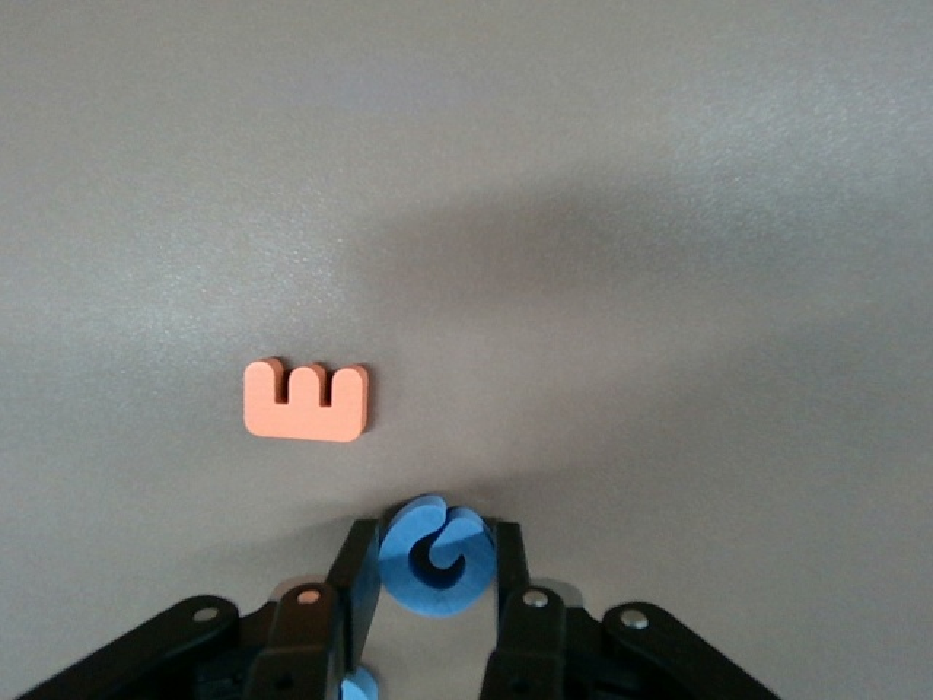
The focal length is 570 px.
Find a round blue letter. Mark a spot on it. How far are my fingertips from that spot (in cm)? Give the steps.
Where the fingertips would meet: at (435, 569), depth ≈ 16.4 cm
Round blue letter: at (436, 557), depth ≈ 15.3 cm
Forward = object depth − fingertip depth = 15.3 − 16.4 = -1.1 cm
Right of the fingertips ≈ 0.1 cm
Down from the fingertips ≈ -0.8 cm
Straight-line distance = √(forward² + right² + down²) = √((-1.1)² + 0.1² + (-0.8)²) = 1.4 cm
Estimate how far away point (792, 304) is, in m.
0.153
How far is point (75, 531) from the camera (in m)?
0.162
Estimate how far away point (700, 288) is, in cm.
15.2
